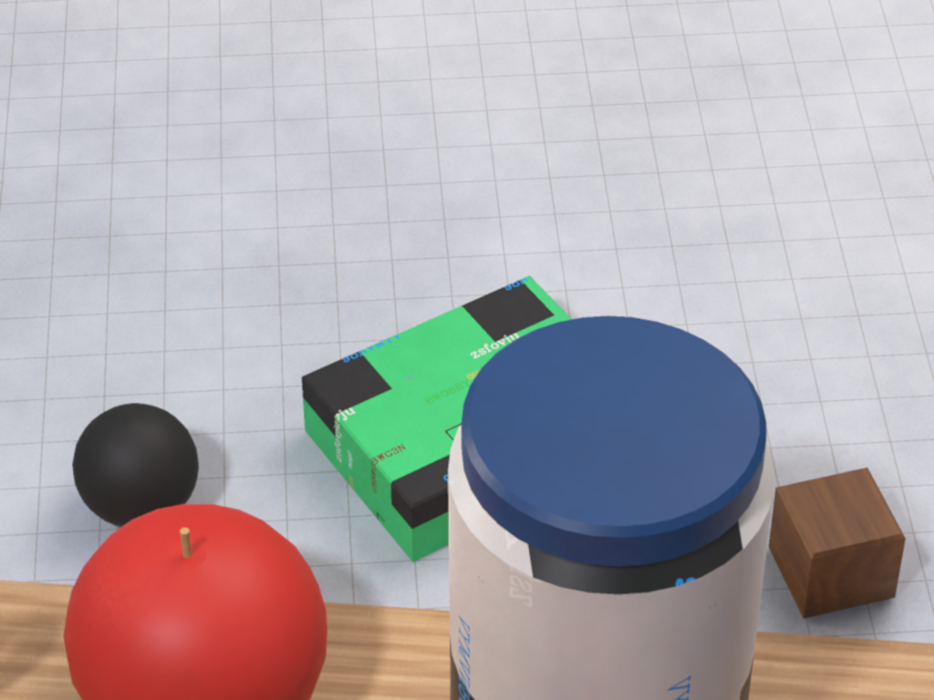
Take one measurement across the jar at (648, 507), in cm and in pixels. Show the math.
True size ≈ 8.4 cm
Edges: (449, 507), (771, 507)
Apparent size = 771 − 449 = 322 px
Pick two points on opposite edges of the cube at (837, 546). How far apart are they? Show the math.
True size ≈ 4.1 cm
Edges: (821, 477), (851, 607)
Apparent size = √((851 − 821)² + (607 − 477)²) = 133 px
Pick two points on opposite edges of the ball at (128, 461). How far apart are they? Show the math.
True size ≈ 3.9 cm
Edges: (74, 481), (191, 440)
Apparent size = √((191 − 74)² + (481 − 440)²) = 124 px
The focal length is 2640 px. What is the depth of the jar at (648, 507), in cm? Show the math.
Distance = focal length × true size ÷ apparent size = 2640 × 8.4 ÷ 322 = 68.9 cm
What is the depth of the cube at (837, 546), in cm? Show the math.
Distance = focal length × true size ÷ apparent size = 2640 × 4.1 ÷ 133 = 81.4 cm
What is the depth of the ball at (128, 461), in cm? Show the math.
Distance = focal length × true size ÷ apparent size = 2640 × 3.9 ÷ 124 = 83.0 cm
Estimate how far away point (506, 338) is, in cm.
86.7
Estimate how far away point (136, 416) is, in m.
0.824
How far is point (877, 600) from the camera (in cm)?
82.0
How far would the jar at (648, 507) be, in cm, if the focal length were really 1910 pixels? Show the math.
Distance = focal length × true size ÷ apparent size = 1910 × 8.4 ÷ 322 = 49.8 cm
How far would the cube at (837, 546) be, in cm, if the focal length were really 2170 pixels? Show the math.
Distance = focal length × true size ÷ apparent size = 2170 × 4.1 ÷ 133 = 66.9 cm
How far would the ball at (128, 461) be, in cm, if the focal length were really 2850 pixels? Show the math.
Distance = focal length × true size ÷ apparent size = 2850 × 3.9 ÷ 124 = 89.6 cm
